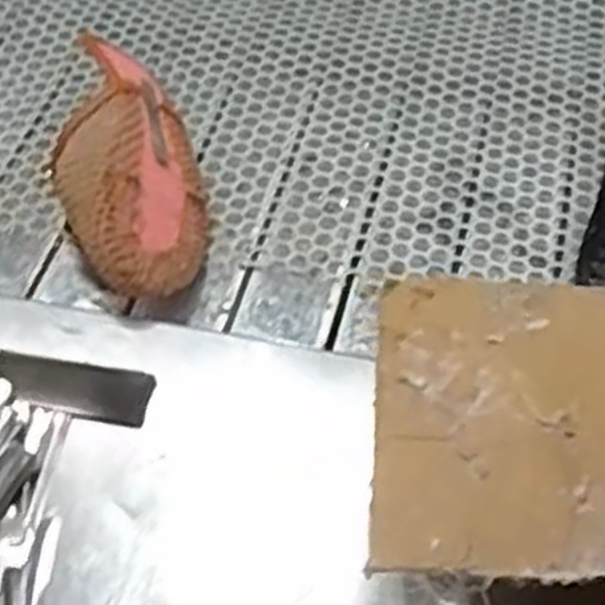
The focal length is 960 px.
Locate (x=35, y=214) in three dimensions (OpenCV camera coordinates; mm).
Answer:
(-180, -59, 673)

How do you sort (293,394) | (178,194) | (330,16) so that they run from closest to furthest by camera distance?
(293,394) → (178,194) → (330,16)

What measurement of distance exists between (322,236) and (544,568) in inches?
12.39

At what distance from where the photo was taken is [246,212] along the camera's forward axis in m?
0.66

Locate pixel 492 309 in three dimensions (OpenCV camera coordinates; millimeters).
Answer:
(95, 3, 471)

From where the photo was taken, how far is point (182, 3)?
0.80 metres

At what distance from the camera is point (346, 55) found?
74.0 cm

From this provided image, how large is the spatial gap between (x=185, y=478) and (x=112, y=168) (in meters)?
0.20

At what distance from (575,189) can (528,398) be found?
0.845 ft

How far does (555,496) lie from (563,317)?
0.10 metres

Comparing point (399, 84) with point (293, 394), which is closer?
point (293, 394)

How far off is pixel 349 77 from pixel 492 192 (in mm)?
153

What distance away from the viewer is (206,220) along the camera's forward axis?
648mm

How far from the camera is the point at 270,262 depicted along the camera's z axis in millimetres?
634

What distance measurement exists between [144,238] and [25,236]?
0.12 meters

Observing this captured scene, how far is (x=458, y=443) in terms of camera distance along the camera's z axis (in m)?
0.42

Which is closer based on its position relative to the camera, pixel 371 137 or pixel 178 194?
pixel 178 194

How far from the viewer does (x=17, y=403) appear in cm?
53.9

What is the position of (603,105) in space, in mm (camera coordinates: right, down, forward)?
(221, -145, 690)

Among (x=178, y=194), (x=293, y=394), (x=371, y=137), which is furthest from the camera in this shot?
(x=371, y=137)

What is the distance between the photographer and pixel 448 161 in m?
0.67

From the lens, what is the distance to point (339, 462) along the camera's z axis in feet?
1.67
